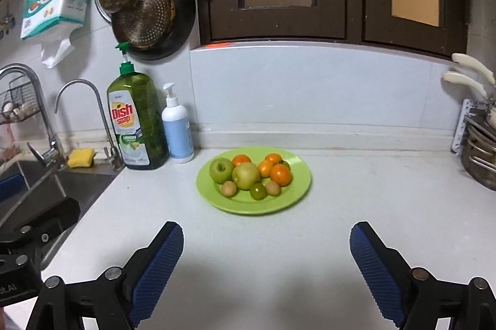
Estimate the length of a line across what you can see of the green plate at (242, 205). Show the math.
Actual span ≈ 21.6 cm
Opposite edges: (196, 180), (310, 180)
Apparent span = 310 − 196 = 114 px
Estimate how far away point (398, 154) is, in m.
0.550
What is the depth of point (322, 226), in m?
0.363
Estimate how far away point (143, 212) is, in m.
0.393
